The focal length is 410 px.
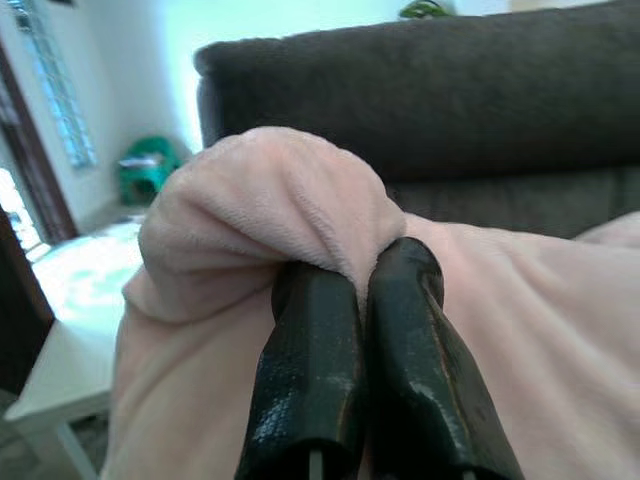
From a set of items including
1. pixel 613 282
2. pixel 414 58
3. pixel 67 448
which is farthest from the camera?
pixel 67 448

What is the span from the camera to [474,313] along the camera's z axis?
0.352 feet

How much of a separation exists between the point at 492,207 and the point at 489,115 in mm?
124

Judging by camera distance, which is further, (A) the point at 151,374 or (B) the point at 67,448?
(B) the point at 67,448

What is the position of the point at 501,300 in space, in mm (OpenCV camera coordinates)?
(49, 17, 111)

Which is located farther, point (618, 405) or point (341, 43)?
point (341, 43)

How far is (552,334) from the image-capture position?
0.331 ft

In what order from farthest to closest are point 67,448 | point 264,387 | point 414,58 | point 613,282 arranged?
point 67,448
point 414,58
point 613,282
point 264,387

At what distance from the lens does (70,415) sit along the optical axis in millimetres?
807

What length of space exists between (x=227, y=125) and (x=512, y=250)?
0.488 m

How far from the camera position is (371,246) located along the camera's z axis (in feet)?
0.268

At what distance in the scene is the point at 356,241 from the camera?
7.9 cm

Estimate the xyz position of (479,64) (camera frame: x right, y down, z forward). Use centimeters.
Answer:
(19.8, -21.8, 50.8)

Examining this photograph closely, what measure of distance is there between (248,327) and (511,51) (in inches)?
21.32

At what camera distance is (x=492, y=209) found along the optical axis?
558mm

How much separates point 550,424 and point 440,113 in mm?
483

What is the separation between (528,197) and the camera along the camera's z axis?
0.560 m

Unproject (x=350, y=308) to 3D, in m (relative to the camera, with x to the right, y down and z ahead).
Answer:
(0.005, 0.012, 0.067)

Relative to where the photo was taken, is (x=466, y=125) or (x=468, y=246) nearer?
(x=468, y=246)

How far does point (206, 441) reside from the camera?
10.6cm

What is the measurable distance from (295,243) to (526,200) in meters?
0.564

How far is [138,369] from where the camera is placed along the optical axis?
0.388ft
